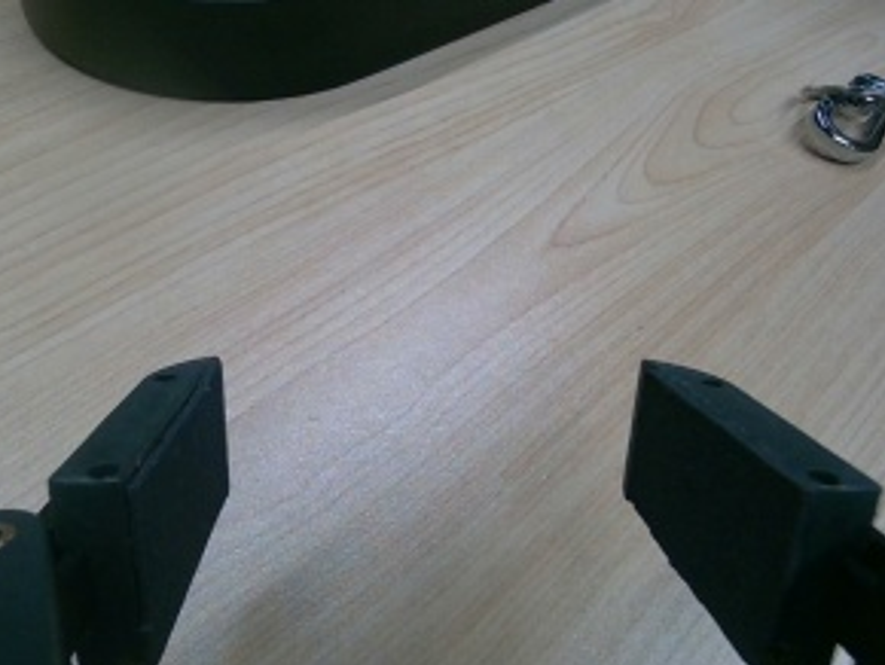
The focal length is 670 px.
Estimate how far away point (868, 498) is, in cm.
6.4
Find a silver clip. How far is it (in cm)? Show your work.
Position in the image: (843, 129)
Edge pixels: (804, 90), (883, 134)
Span in pixels = √((883 - 804)² + (134 - 90)²) = 90 px
Actual span ≈ 3.0 cm
Depth = focal length · actual span / span in pixels = 670 · 3.0 / 90 = 22.3 cm
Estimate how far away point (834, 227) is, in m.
0.19
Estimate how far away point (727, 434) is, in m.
0.07
